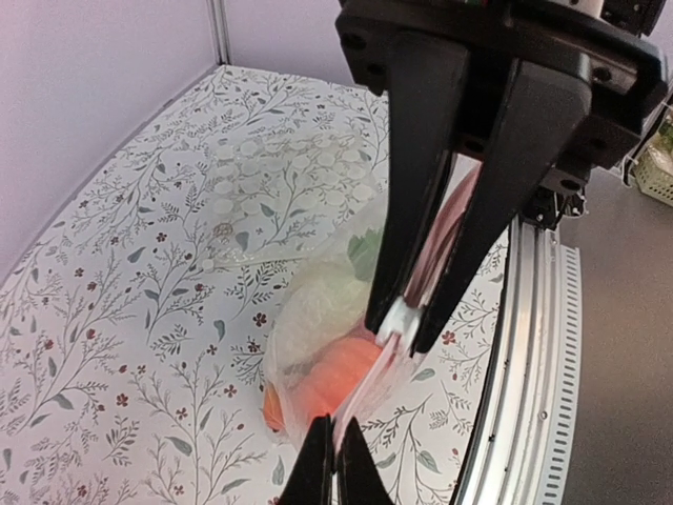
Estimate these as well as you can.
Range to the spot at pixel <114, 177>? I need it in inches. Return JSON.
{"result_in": 21.7}
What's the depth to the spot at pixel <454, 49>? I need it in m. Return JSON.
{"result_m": 0.075}
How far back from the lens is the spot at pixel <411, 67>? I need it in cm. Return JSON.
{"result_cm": 7.9}
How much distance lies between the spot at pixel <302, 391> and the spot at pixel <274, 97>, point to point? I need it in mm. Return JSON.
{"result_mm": 628}
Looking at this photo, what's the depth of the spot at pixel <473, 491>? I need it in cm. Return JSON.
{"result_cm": 30.2}
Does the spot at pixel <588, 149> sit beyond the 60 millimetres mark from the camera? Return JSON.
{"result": true}
